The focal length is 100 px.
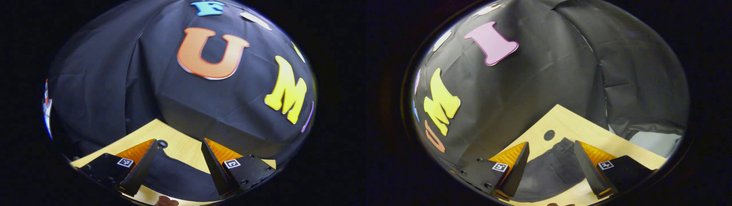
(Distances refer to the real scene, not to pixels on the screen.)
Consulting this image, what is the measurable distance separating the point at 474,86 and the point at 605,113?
97.4 cm

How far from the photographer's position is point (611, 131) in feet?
2.530

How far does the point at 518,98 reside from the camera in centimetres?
42.9

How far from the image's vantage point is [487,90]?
0.340 metres

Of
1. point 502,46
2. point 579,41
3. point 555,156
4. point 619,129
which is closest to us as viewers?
point 555,156

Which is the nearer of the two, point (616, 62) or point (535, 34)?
point (535, 34)

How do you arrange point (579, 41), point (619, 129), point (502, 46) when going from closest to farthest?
point (502, 46)
point (579, 41)
point (619, 129)

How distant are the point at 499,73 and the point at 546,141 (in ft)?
1.272

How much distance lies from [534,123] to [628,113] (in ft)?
2.533

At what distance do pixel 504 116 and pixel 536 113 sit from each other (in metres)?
0.172

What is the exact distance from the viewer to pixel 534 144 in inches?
14.26

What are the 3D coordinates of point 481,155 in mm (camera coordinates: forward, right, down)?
(391, -438, 380)

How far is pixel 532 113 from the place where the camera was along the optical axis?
0.490 metres

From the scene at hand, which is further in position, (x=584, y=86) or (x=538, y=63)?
(x=584, y=86)

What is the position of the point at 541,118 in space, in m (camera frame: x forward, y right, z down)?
(0.497, -0.038, 0.093)

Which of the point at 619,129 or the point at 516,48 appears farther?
the point at 619,129

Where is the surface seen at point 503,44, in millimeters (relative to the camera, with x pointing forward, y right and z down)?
(308, -208, -307)

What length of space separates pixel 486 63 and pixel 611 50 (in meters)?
0.685

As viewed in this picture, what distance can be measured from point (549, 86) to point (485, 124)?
39.9 centimetres

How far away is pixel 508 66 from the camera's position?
36.3 centimetres

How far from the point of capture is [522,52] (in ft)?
1.232

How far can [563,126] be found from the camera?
14.27 inches

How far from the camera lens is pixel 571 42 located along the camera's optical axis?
0.413 meters
